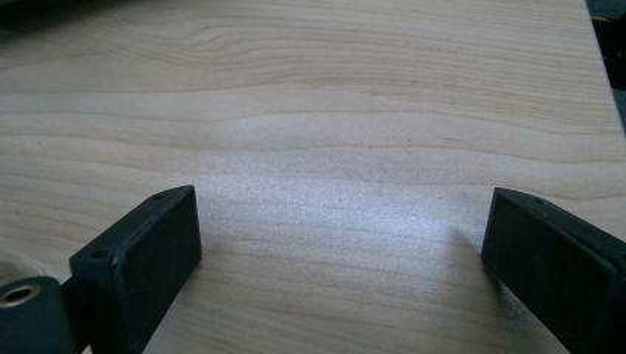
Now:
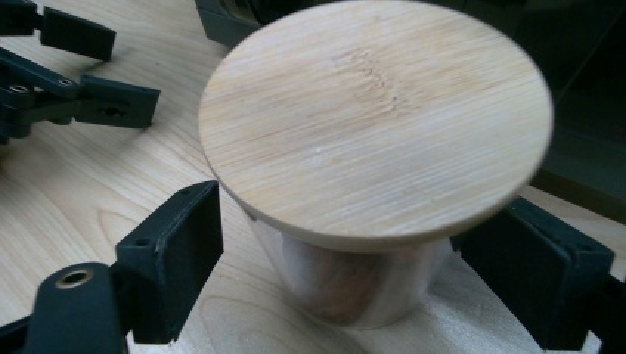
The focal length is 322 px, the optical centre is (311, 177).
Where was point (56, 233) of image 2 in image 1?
out of view
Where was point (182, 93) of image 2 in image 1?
out of view
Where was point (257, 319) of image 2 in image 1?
out of view
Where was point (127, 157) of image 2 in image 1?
out of view
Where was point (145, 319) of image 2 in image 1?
on the gripper
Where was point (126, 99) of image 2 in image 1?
out of view
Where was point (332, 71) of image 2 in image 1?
out of view
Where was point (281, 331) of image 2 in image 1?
out of view
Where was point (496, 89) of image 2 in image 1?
out of view
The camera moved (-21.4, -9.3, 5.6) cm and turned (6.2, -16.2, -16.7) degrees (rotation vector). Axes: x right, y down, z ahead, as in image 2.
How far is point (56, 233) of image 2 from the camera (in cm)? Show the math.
Same point in image 1: out of view, so can't triangulate
Depth ~ 15.3 cm
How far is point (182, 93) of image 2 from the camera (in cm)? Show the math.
Same point in image 1: out of view, so can't triangulate
Depth ~ 20.4 cm
